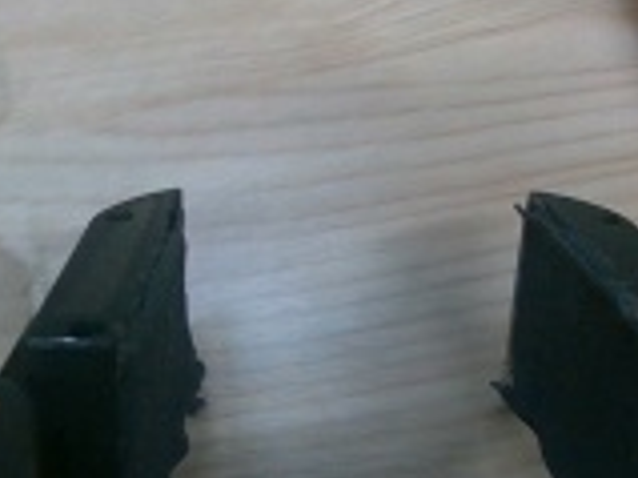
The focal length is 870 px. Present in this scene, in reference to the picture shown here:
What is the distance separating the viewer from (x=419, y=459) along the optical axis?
109mm

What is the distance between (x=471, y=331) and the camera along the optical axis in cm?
11.6

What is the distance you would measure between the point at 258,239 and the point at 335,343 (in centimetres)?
1.8

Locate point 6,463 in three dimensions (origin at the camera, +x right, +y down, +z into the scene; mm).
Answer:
(-22, 16, 61)

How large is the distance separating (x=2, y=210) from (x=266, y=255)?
3.8cm

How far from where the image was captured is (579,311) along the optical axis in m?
0.081

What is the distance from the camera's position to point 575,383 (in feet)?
0.269

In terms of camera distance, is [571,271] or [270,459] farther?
[270,459]

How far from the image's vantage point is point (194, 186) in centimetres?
12.4

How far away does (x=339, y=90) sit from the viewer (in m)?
0.131

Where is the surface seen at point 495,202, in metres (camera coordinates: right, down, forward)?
(0.025, -0.005, 0.124)

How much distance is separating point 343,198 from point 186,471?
0.043 m

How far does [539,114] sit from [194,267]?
0.055 metres

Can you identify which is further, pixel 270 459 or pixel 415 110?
pixel 415 110

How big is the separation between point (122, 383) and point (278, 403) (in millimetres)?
44

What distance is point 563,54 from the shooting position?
13.5cm

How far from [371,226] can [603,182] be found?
0.034 meters

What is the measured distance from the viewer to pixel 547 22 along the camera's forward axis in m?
0.137

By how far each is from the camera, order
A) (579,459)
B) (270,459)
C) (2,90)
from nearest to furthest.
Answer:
(579,459)
(270,459)
(2,90)

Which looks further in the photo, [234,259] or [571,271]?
[234,259]

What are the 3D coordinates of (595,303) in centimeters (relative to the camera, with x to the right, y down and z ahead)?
(2.4, 0.6, 7.8)

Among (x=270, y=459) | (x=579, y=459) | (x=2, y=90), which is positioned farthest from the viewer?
(x=2, y=90)

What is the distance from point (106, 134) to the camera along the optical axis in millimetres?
127
